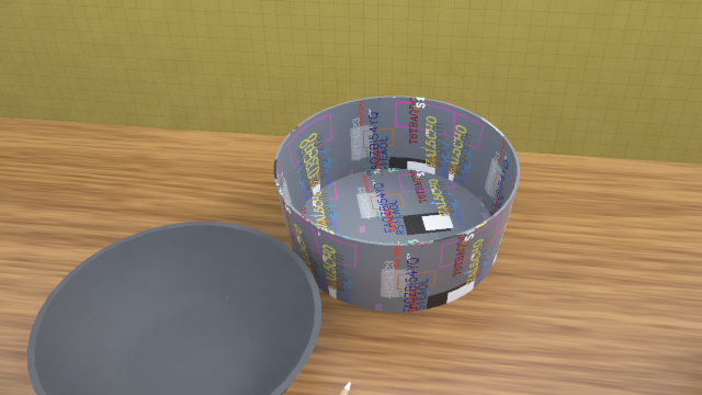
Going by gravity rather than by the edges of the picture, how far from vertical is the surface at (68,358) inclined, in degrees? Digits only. 41
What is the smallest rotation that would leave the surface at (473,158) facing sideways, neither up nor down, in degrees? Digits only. 6
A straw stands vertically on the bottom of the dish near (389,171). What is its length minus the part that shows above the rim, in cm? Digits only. 4.7
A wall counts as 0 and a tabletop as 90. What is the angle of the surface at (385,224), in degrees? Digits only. 90
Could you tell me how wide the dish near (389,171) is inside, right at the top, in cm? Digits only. 12.1
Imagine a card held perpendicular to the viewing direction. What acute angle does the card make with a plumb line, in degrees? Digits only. 40
